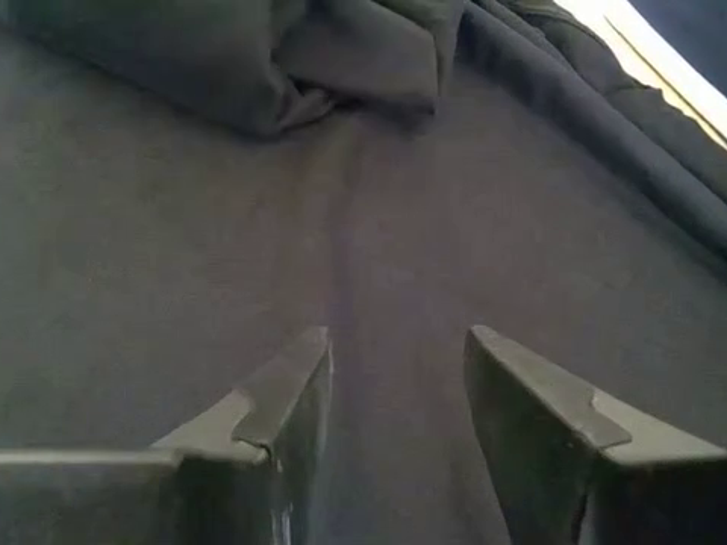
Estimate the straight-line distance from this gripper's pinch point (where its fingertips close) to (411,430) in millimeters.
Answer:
55

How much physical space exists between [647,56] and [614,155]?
13.8 centimetres

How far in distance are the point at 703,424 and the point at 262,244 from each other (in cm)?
17.8

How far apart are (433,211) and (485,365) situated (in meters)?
0.12

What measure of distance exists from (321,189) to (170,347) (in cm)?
8.5

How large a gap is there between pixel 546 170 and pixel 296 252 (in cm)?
13.8

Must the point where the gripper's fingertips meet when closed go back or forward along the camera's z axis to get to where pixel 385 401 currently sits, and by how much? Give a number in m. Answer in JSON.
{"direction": "forward", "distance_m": 0.048}

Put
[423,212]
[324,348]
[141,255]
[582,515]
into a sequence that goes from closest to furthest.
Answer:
[582,515] < [324,348] < [141,255] < [423,212]

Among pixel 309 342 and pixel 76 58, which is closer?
pixel 309 342

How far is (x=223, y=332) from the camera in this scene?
0.15 metres

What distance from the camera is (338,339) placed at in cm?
16.3

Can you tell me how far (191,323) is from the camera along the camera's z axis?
0.499ft

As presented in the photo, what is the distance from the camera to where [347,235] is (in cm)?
18.7

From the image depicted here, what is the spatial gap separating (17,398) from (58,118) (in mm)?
106

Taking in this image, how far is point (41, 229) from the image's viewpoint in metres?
0.15

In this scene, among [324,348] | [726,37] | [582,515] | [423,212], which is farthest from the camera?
[726,37]

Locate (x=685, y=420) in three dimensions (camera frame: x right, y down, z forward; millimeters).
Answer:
(121, 55, 186)

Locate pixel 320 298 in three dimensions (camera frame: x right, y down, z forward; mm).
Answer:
(-15, 9, 170)

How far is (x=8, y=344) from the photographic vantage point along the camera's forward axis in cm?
13.4

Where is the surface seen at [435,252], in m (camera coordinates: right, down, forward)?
(0.028, -0.008, 0.195)

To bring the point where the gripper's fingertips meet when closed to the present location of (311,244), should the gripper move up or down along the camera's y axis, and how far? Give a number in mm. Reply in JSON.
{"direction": "up", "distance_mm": 29}

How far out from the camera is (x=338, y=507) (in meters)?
0.14

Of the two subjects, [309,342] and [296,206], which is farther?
[296,206]

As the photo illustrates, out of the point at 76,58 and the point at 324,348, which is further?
the point at 76,58

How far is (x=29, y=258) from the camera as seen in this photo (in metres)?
0.15

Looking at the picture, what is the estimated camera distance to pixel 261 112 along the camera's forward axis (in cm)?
19.7

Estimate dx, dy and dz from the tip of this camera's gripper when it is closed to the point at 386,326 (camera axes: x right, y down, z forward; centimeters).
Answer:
(0.1, 0.0, 6.2)
